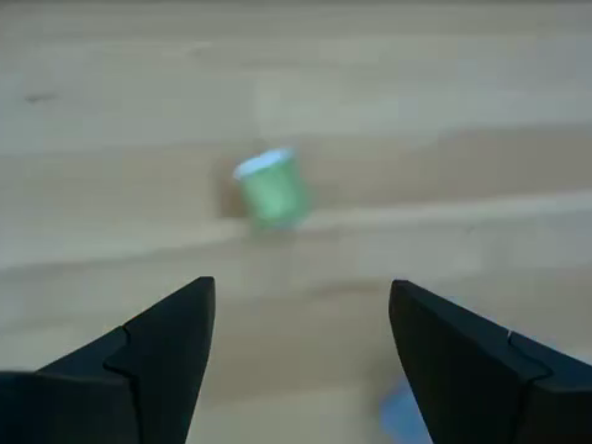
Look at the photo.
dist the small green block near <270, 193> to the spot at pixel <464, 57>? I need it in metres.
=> Approx. 0.177 metres.
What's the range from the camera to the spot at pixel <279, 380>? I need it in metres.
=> Approx. 0.206 metres.
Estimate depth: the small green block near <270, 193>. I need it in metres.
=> Approx. 0.199 metres.
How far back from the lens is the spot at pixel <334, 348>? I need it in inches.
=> Approx. 8.5 inches.
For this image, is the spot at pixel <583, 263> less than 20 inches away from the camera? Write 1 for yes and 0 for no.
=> 1
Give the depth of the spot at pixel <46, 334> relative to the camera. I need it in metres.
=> Approx. 0.186 metres.
